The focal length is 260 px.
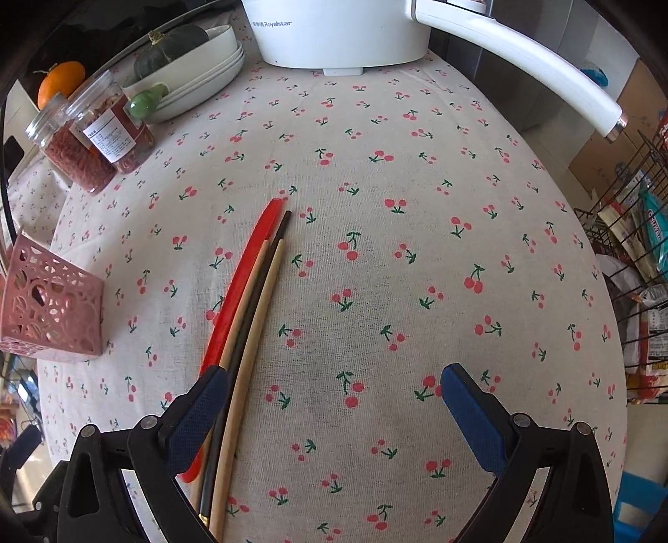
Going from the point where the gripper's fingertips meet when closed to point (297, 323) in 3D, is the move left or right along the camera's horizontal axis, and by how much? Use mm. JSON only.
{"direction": "left", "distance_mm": 21}

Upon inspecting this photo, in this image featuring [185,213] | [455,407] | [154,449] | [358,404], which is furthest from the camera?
[185,213]

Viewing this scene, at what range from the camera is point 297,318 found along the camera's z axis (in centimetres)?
13.3

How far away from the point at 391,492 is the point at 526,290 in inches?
5.43

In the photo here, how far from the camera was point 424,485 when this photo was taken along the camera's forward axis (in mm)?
100

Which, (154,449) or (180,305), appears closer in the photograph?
(154,449)

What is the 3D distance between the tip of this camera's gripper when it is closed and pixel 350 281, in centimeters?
4.4

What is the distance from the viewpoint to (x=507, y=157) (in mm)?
158

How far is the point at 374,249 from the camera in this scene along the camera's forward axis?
14.2cm

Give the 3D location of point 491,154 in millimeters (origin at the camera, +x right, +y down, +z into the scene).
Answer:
(127, -113, 159)

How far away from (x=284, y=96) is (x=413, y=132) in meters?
0.13

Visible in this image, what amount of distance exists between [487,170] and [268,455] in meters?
0.24

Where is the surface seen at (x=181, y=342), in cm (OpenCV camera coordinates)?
(-9.3, 2.9, 13.3)

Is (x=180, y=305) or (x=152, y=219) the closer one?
(x=180, y=305)

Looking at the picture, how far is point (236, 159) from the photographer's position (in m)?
0.17

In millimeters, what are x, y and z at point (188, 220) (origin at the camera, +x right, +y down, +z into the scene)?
(-107, -53, 159)

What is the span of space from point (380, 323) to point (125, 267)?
0.638 feet

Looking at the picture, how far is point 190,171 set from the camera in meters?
0.17

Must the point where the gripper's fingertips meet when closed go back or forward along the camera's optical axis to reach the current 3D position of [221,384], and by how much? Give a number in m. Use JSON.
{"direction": "back", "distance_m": 0.032}

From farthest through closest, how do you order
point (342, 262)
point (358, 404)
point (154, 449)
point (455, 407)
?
1. point (342, 262)
2. point (358, 404)
3. point (455, 407)
4. point (154, 449)

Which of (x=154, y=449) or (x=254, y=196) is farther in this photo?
(x=254, y=196)

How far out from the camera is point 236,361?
0.409 ft

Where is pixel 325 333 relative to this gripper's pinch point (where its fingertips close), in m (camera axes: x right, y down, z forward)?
(-0.006, -0.017, 0.001)

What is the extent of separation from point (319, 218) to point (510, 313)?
0.13 metres

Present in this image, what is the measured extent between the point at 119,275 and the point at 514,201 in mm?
308

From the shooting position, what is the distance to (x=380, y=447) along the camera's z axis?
0.11 m
